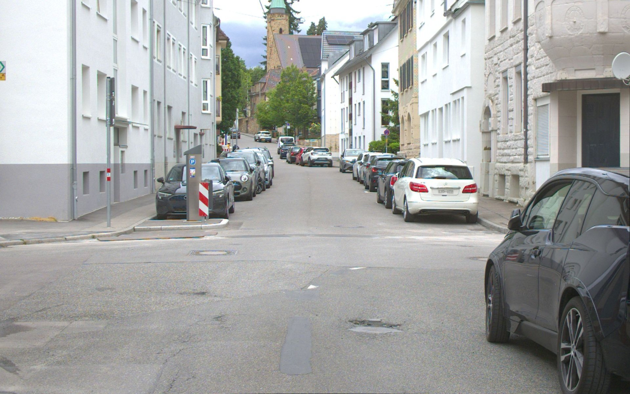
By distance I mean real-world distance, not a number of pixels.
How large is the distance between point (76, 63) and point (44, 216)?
3608 mm

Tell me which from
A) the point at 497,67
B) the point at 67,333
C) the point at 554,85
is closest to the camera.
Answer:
the point at 67,333

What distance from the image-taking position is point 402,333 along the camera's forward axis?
10664mm

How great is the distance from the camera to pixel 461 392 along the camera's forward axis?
25.8ft

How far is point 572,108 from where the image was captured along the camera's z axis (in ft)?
84.9

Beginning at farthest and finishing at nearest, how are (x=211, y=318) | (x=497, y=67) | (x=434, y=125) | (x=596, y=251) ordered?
(x=434, y=125)
(x=497, y=67)
(x=211, y=318)
(x=596, y=251)

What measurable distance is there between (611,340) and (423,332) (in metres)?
3.79

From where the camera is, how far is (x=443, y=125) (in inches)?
2060

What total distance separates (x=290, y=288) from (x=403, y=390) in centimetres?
622

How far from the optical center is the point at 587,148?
1029 inches

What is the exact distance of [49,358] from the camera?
30.7 ft

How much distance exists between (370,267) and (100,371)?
8.45 m

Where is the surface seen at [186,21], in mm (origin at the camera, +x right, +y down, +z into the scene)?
(-5440, -7361, 48485)

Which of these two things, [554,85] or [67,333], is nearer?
[67,333]

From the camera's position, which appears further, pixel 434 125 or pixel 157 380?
pixel 434 125

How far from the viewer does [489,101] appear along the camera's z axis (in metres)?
40.3

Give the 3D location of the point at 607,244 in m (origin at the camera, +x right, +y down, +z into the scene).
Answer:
(1.90, 0.33, 7.24)

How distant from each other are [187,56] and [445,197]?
2421 cm

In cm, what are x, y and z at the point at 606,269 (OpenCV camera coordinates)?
(190, 49, 729)

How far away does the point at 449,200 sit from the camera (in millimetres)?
26812

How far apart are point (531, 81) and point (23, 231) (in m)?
15.3

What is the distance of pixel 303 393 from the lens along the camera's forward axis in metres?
7.68

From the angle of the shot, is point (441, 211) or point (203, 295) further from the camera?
point (441, 211)
